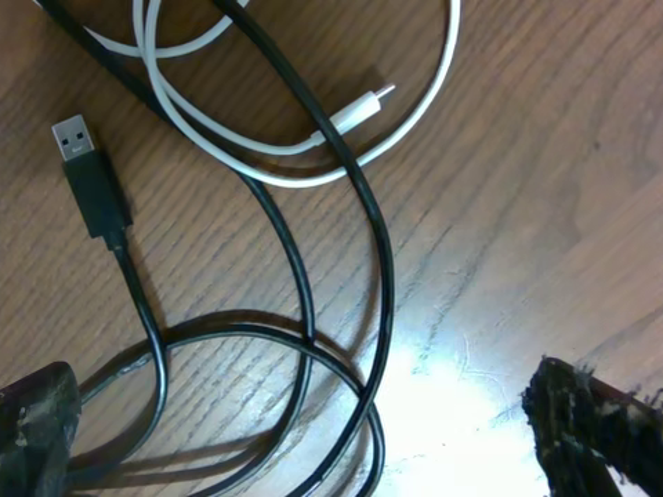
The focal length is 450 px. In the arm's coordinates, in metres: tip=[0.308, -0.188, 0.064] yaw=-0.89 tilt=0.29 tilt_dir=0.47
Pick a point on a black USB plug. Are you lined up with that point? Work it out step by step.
Black USB plug: pixel (98, 193)
Going straight down, the gripper lands at: (284, 311)
Error right in the image ≈ -0.062 m
Error up in the image ≈ 0.044 m
Image right, in the arm's axes = (cos(yaw), sin(yaw)) = (cos(-0.89), sin(-0.89)) = (0.629, -0.777)
Image up, in the arm's axes = (-sin(yaw), cos(yaw)) = (0.777, 0.629)
Move = error right × image right + error up × image up = -0.062 × (0.629, -0.777) + 0.044 × (0.777, 0.629) = (-0.005, 0.076) m
Goal = tip + move = (0.308, -0.188) + (-0.005, 0.076) = (0.303, -0.112) m
Distance to move = √((-0.005)² + 0.076²) = 0.076 m
Lined up (within 0.02 m)? 0.076 ≥ 0.02, so no
